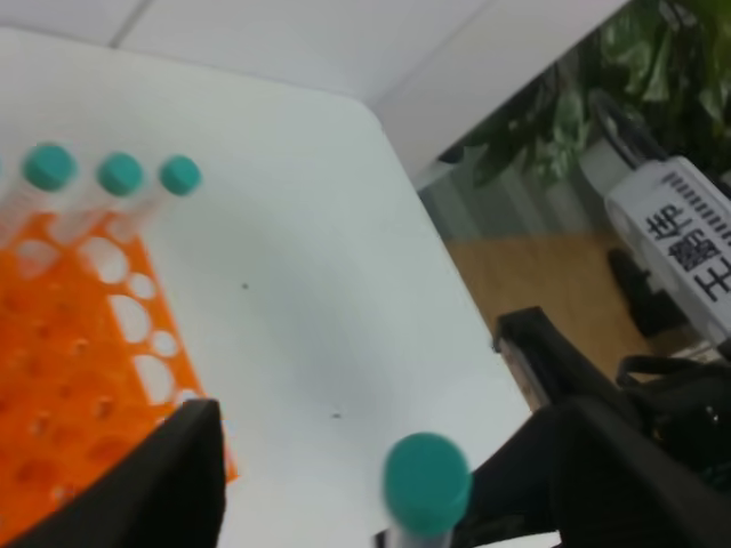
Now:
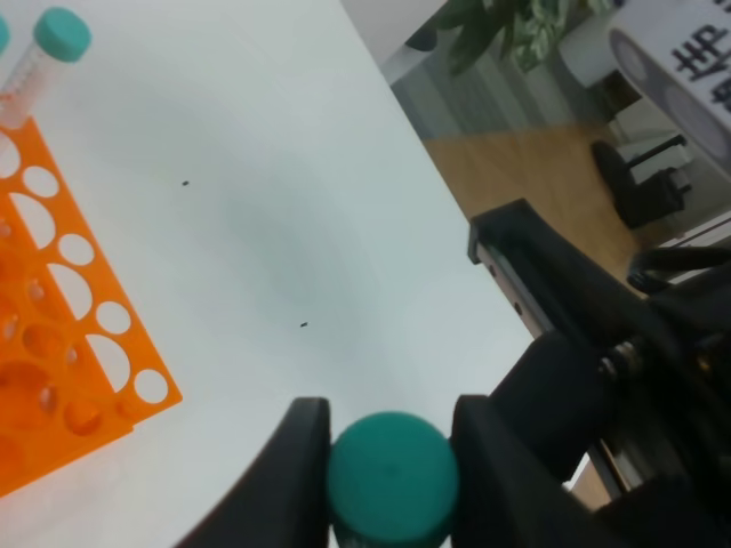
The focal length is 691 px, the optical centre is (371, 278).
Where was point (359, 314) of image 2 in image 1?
[385, 410]
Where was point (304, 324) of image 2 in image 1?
[337, 416]
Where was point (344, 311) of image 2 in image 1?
[372, 406]
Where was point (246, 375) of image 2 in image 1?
[285, 459]
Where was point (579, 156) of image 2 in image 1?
[596, 264]
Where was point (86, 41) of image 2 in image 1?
[196, 180]
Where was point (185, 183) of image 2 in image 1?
[245, 285]
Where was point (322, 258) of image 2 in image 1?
[356, 357]
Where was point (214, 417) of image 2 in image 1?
[257, 496]
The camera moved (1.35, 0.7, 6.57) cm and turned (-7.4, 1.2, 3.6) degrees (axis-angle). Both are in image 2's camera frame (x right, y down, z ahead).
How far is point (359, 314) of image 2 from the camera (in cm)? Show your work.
Match in image 1: (385, 410)
Lens distortion: small
With the camera's turn undone = (385, 410) rotated by (7.4, -1.2, -3.6) degrees = (376, 319)
Parallax in x = 376 - 359 = 17 px
Pixels from centre = 376 - 371 = 5 px
Depth = (focal length * move right - pixels from centre * move ahead) / parallax = (691 * 1.35 - 5 * 6.57) / 17 = (932.85 - 32.85) / 17 = 900 / 17 = 52.9 cm
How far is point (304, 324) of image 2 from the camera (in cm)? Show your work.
Match in image 1: (337, 416)
Lens distortion: small
With the camera's turn undone = (337, 416) rotated by (7.4, -1.2, -3.6) degrees = (329, 327)
Parallax in x = 329 - 304 = 25 px
Pixels from centre = 329 - 371 = -42 px
Depth = (focal length * move right - pixels from centre * move ahead) / parallax = (691 * 1.35 - (-42) * 6.57) / 25 = (932.85 - (-275.94)) / 25 = 1208.79 / 25 = 48.4 cm
